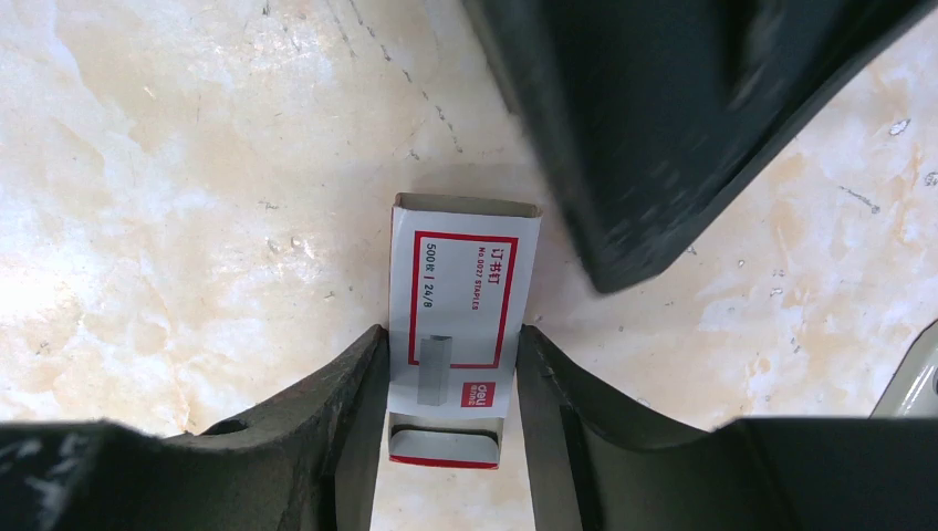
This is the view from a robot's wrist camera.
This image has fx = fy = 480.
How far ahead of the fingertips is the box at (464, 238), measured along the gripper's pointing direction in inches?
That'd be 0.2 inches.

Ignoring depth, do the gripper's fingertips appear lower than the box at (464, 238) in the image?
Yes.

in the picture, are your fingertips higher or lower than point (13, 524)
In the picture, the fingertips appear higher than point (13, 524).

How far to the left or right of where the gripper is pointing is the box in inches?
Roughly 0.1 inches to the right.

